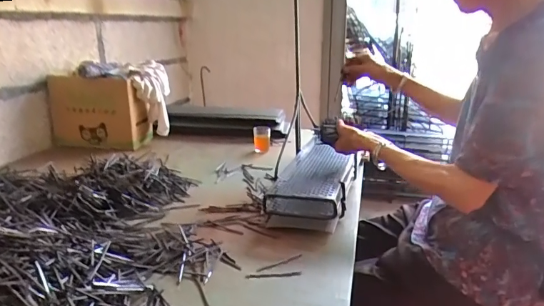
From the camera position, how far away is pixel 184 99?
2658 millimetres

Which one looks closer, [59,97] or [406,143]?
[59,97]

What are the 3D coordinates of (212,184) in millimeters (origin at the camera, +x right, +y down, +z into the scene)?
(-166, 89, 1169)

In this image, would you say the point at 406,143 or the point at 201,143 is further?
the point at 406,143

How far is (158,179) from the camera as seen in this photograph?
109.0 centimetres

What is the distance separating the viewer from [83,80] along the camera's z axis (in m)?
1.379

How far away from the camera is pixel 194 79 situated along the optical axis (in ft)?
7.869

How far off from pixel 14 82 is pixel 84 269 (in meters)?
0.980

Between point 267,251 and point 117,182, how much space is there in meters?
0.401

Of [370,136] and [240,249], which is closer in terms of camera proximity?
[240,249]

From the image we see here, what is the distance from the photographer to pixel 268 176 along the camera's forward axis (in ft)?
3.916

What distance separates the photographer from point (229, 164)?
1361 millimetres

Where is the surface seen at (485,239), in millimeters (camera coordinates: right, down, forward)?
(393, 160, 773)

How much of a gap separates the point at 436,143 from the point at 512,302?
1799mm

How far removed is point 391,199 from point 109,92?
74.63 inches

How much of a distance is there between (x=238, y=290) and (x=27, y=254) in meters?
0.320

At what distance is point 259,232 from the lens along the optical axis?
88.1 cm

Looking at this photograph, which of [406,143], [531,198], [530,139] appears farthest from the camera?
[406,143]

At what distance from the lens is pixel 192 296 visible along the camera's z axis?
657 millimetres

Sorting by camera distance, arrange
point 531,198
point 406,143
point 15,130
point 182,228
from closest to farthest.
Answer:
point 531,198 < point 182,228 < point 15,130 < point 406,143

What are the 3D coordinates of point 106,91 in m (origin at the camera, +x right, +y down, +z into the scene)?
(-0.551, -0.203, 1.393)

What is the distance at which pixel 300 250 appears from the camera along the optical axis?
0.795 meters

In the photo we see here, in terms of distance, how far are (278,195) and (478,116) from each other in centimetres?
39.4
